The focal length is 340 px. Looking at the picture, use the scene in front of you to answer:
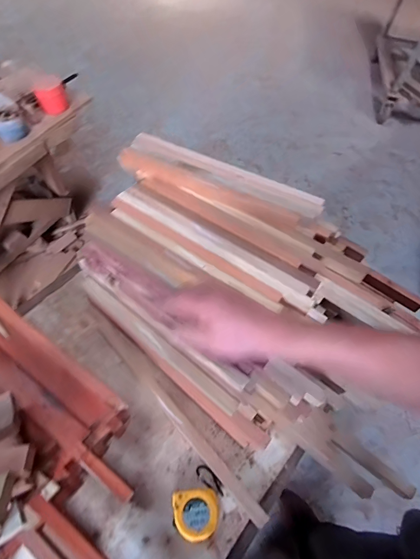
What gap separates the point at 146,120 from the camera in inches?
94.94

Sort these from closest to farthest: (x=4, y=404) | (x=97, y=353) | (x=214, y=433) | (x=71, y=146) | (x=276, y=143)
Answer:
(x=4, y=404)
(x=214, y=433)
(x=97, y=353)
(x=71, y=146)
(x=276, y=143)

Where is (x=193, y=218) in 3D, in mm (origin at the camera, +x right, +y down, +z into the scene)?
(-32, -117, 647)

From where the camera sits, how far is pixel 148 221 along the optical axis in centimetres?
63.9

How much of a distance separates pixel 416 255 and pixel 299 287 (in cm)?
137.2

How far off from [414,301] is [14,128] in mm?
1195

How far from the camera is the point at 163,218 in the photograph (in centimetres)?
64.6

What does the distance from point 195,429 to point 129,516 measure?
0.162 metres

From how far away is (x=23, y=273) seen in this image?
1.562 meters

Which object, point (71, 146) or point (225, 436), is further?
point (71, 146)

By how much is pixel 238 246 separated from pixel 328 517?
106.3cm

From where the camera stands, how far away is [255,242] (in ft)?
2.049

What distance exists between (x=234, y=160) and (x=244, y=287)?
1.716 m

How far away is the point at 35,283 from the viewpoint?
1.568 m

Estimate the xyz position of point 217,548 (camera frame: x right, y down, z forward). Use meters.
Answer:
(0.012, 0.407, 0.507)

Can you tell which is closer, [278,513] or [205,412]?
[205,412]

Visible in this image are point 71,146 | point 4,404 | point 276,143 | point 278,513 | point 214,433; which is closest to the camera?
point 4,404

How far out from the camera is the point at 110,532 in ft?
1.693

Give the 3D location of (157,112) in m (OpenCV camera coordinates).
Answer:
(-0.387, -1.229, 2.468)

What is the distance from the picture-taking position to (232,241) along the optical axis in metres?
0.624

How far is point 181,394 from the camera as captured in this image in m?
0.628

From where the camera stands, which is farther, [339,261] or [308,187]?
[308,187]

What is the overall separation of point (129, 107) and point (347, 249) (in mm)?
2320
